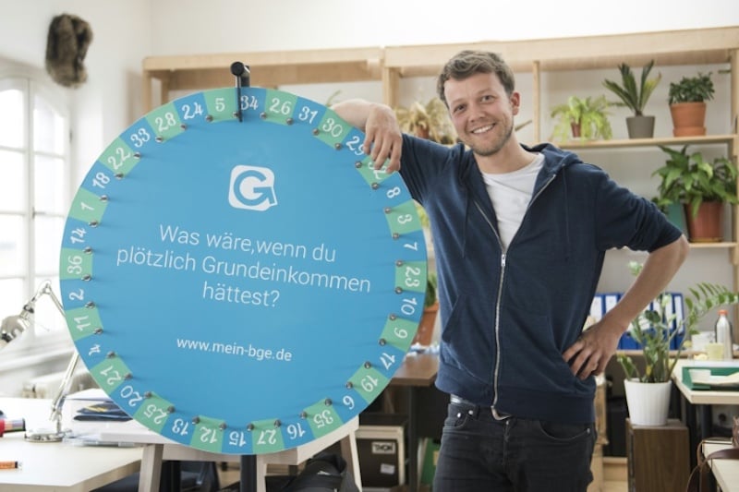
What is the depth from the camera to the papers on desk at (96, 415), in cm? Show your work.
Edges: (61, 419), (131, 419)
Physical span across the line of sight ≈ 20.4 cm
Span in pixels = 131 - 61 = 70 px
Focal length ≈ 930 px
Distance = focal length × physical span / span in pixels = 930 × 20.4 / 70 = 271.0 cm
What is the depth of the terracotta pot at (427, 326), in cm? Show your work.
Edges: (437, 301), (427, 346)
Physical span across the line of sight ≈ 26.9 cm
Span in pixels = √((437 - 427)² + (346 - 301)²) = 46 px
Distance = focal length × physical span / span in pixels = 930 × 26.9 / 46 = 543.8 cm
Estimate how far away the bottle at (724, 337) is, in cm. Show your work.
Edges: (722, 309), (726, 359)
Physical span across the line of sight ≈ 25.9 cm
Span in pixels = √((726 - 722)² + (359 - 309)²) = 50 px
Distance = focal length × physical span / span in pixels = 930 × 25.9 / 50 = 481.7 cm
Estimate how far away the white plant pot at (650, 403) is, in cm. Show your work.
Edges: (624, 390), (671, 390)
Physical span across the line of sight ≈ 21.5 cm
Span in pixels = 671 - 624 = 47 px
Distance = focal length × physical span / span in pixels = 930 × 21.5 / 47 = 425.4 cm
